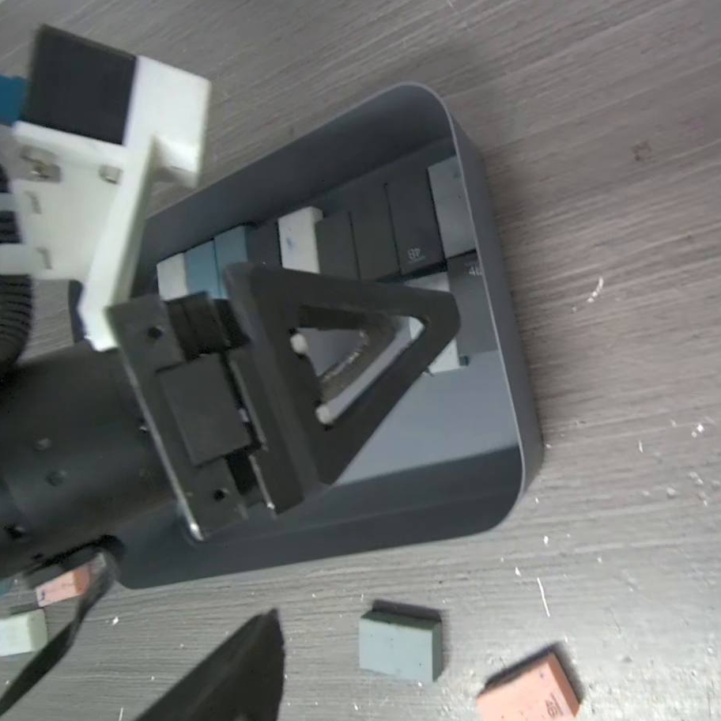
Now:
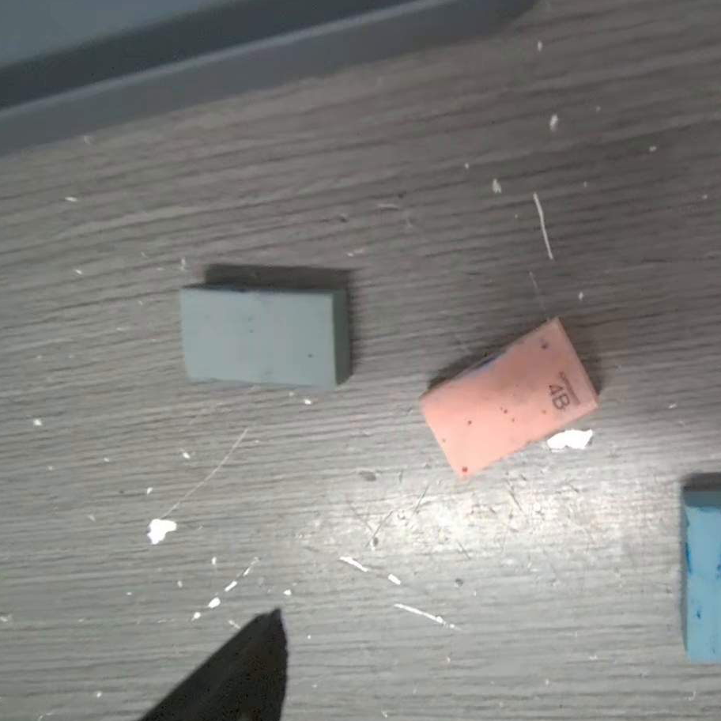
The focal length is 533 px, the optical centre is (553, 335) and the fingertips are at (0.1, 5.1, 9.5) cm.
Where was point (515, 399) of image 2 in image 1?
[526, 707]
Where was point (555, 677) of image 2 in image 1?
out of view
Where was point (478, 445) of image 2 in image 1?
out of view
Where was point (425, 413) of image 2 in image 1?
[478, 708]
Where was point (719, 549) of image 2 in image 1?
out of view
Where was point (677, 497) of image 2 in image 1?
out of view
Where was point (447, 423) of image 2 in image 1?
[489, 716]
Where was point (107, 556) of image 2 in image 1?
out of view
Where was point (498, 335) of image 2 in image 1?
[520, 658]
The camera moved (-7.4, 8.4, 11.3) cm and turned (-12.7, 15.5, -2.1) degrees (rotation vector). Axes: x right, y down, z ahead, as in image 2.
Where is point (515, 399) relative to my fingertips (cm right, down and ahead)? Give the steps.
In image 1: (526, 707)
Lens distortion: small, but non-square pixels can throw off triangulation
Depth ≈ 14.3 cm
Right of the camera = (x − centre x) × depth / focal length = (515 − 553) × 14.3 / 533 = -1.0 cm
Down from the camera = (y − centre y) × depth / focal length = (399 − 335) × 14.3 / 533 = 1.7 cm
From the fingertips = (right, down, depth) − fingertips = (-1.0, 1.7, 14.3) − (0.1, 5.1, 9.5) = (-1.1, -3.4, 4.8) cm
Is that point where the fingertips would close? no
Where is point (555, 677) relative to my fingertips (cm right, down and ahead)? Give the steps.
In image 1: out of view, so can't triangulate
Depth ≈ 16.8 cm
Right of the camera ≈ 0.1 cm
Down from the camera ≈ 10.1 cm
From the fingertips = (right, down, depth) − fingertips = (0.1, 10.1, 16.8) − (0.1, 5.1, 9.5) = (0.0, 5.0, 7.3) cm
Is that point where the fingertips would close? no
